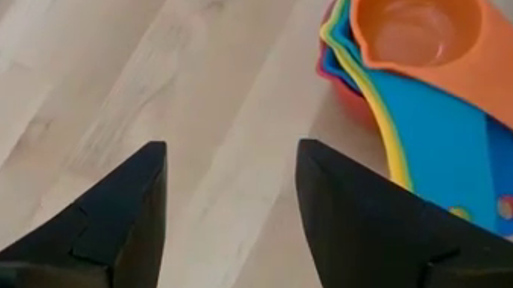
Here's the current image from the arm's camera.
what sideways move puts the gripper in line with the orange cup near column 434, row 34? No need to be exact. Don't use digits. right by eleven centimetres
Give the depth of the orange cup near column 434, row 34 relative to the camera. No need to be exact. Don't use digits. twenty-four centimetres
